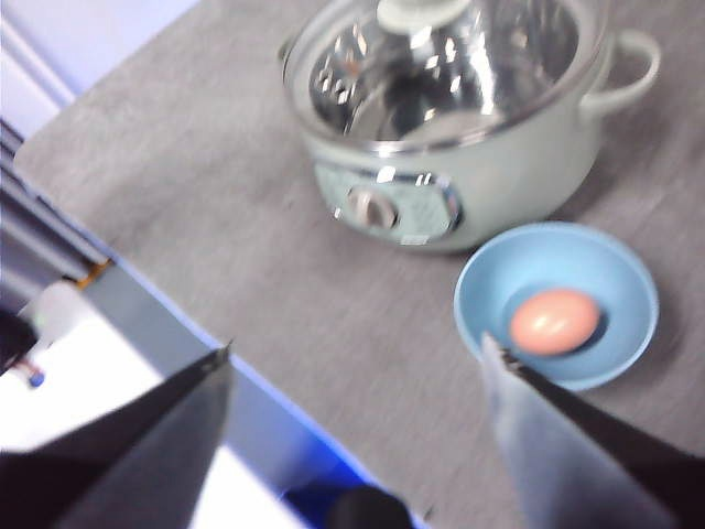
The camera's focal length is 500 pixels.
Would moving the plate at pixel (617, 277) left or right bring it to the horizontal centre of the image?
Left
To line the gripper up with the egg along the image's horizontal axis, should it move left or right?
Right
Is 7.6 cm of forward travel enough to carry the fingertips beyond the point where they line up with the egg?
No
